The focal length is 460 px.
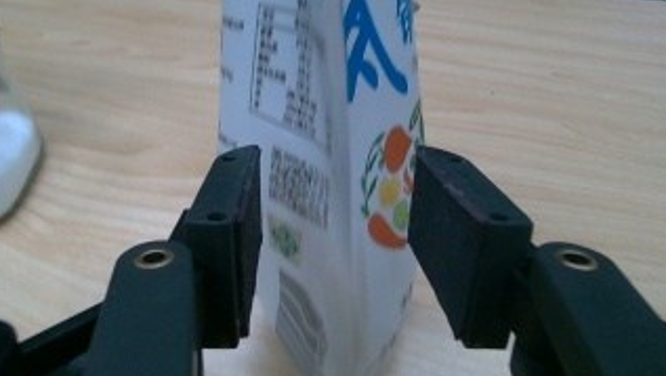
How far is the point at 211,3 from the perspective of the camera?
40.5 cm

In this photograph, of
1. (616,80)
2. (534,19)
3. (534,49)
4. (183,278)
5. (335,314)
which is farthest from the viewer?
(534,19)

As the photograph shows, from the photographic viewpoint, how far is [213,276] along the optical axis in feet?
0.239

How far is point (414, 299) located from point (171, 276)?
0.127 m

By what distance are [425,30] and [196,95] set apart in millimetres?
189

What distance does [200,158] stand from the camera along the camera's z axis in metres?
0.237

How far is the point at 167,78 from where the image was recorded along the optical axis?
0.300 metres

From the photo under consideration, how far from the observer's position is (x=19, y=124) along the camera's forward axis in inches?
8.60

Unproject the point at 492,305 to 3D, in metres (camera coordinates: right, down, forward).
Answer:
(0.026, 0.020, 0.079)

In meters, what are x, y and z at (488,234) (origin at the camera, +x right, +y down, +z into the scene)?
(0.024, 0.007, 0.074)

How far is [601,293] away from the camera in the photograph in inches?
2.54

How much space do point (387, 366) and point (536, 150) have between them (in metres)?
0.151

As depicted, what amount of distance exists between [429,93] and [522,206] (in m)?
0.103

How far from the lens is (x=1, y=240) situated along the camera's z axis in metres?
0.192

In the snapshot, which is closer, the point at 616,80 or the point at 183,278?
the point at 183,278

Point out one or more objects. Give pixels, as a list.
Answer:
- pouch (318, 51)

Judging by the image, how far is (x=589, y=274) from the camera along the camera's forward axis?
68 mm

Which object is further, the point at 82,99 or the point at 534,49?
the point at 534,49
